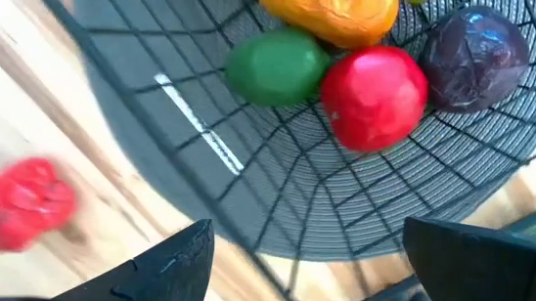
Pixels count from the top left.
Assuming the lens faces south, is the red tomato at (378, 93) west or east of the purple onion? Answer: east
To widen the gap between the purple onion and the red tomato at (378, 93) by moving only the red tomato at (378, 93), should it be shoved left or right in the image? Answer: left
